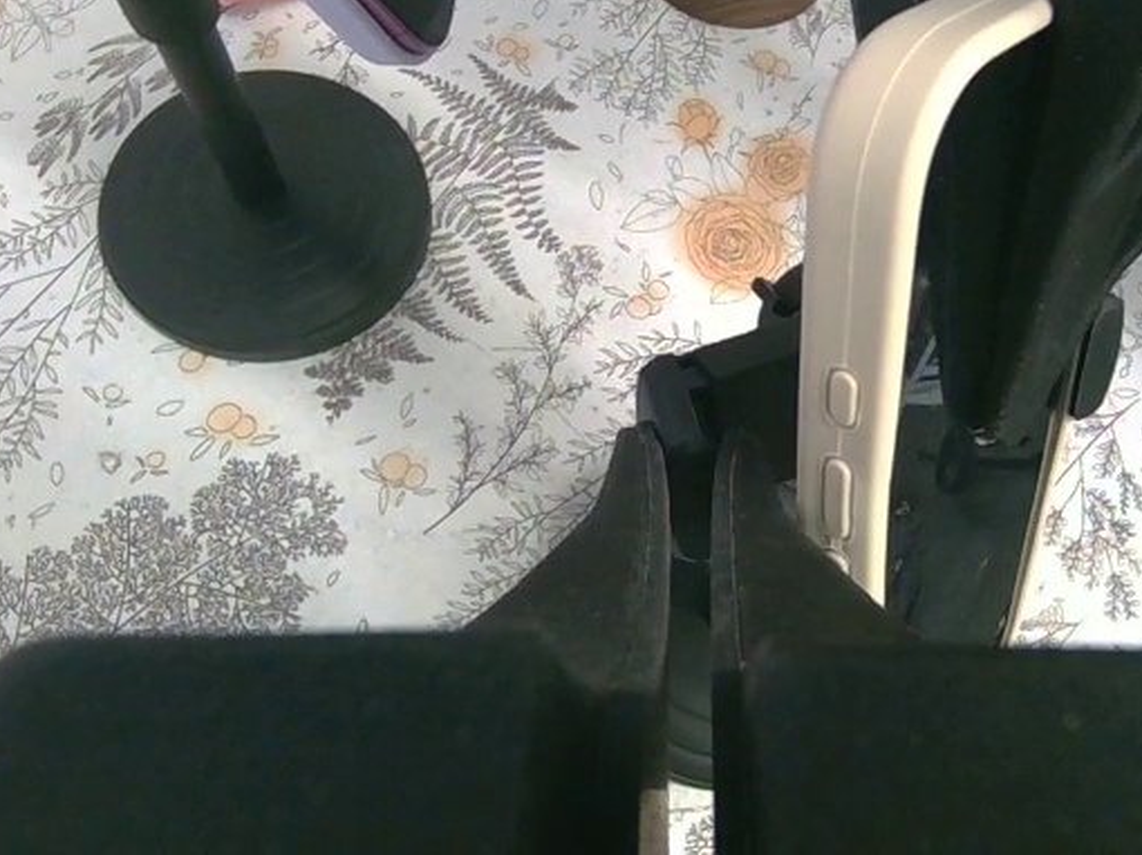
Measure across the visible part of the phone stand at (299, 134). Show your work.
Actual size ≈ 9.4 cm
Opposite edges: (125, 140), (403, 132)
Size in pixels = √((403 - 125)² + (140 - 132)²) = 278 px
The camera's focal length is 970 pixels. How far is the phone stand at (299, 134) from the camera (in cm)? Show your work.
Distance = focal length · actual size / size in pixels = 970 · 9.4 / 278 = 32.8 cm
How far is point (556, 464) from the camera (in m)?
0.34
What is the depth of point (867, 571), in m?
0.11
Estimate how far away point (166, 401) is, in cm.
32.5
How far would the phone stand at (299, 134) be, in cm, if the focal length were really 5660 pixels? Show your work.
Distance = focal length · actual size / size in pixels = 5660 · 9.4 / 278 = 191.4 cm
